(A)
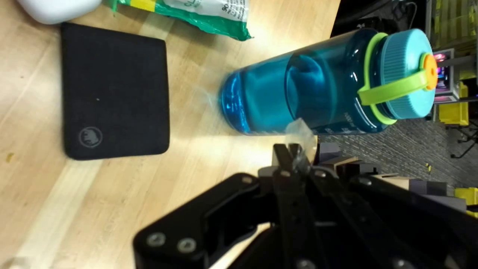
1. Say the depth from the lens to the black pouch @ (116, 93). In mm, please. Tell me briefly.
The camera is 254 millimeters from the black pouch @ (116, 93).
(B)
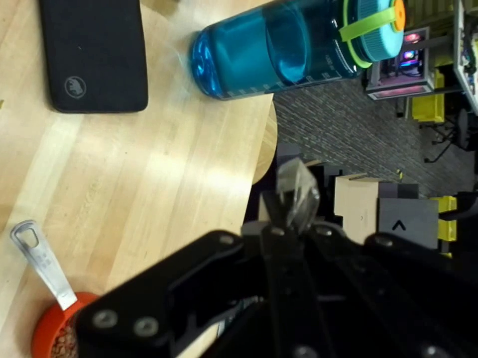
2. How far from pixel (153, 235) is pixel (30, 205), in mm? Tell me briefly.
They're about 129 millimeters apart.
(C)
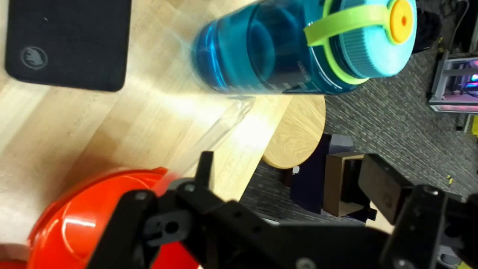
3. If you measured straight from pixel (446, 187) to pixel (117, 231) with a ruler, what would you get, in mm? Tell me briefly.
Approximately 3782 millimeters.
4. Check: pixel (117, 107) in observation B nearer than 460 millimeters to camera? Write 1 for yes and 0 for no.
1
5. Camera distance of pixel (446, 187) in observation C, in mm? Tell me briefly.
3025 millimeters.
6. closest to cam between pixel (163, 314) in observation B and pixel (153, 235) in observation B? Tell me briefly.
Pixel (163, 314) in observation B, I think.
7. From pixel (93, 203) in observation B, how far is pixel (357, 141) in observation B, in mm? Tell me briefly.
About 2783 millimeters, straight-line.
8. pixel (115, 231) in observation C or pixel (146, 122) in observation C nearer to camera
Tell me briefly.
The nearer one is pixel (115, 231) in observation C.
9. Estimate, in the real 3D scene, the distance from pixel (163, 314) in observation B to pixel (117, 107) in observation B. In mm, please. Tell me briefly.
Around 276 millimeters, point to point.
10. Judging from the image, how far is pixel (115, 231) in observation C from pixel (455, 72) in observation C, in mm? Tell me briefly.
It's about 3104 millimeters.
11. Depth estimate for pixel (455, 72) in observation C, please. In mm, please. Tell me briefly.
I'd estimate 2430 millimeters.
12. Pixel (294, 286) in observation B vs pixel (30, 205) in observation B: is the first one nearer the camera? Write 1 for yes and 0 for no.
1
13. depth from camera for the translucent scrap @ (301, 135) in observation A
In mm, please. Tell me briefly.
That's 157 millimeters.
